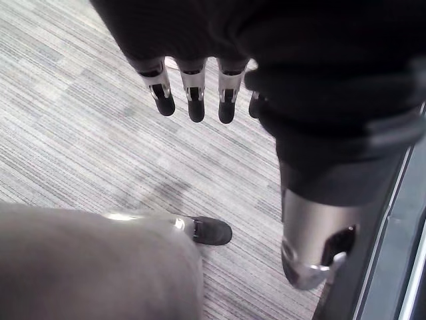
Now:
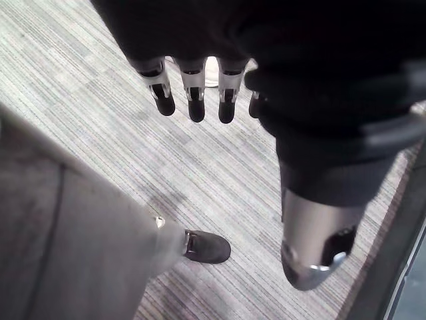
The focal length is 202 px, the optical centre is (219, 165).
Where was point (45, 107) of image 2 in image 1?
[33, 121]
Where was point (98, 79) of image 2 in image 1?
[76, 83]
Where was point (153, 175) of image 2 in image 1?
[152, 168]
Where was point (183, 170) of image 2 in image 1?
[178, 157]
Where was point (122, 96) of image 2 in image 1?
[104, 96]
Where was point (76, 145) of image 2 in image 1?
[73, 152]
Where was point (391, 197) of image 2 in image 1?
hidden
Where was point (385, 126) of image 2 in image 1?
on the gripper
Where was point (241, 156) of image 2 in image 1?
[231, 134]
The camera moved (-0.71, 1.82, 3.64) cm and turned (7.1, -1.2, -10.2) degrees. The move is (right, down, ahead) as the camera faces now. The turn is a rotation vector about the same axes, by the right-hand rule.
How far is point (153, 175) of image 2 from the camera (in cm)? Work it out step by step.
Same point in image 1: (152, 168)
Lens distortion: small
With the camera's turn undone = (152, 168) rotated by (-7.1, 1.2, 10.2) degrees = (155, 181)
Parallax in y = 181 − 175 = 6 px, too small to triangulate
Depth by eye ≈ 52.9 cm
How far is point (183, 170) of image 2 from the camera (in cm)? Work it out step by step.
Same point in image 1: (178, 157)
Lens distortion: small
With the camera's turn undone = (178, 157) rotated by (-7.1, 1.2, 10.2) degrees = (182, 175)
Parallax in y = 175 − 170 = 5 px, too small to triangulate
Depth by eye ≈ 54.4 cm
